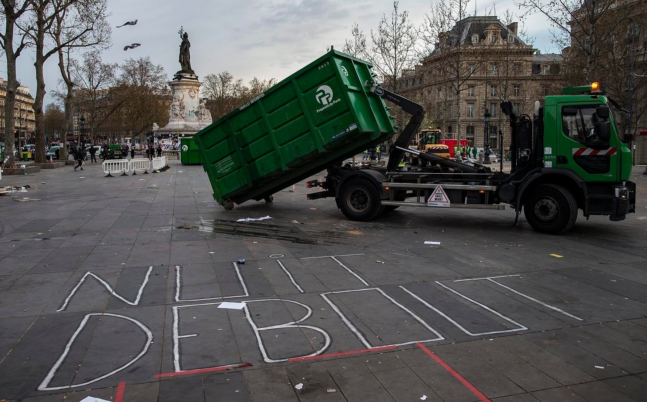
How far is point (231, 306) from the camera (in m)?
6.06
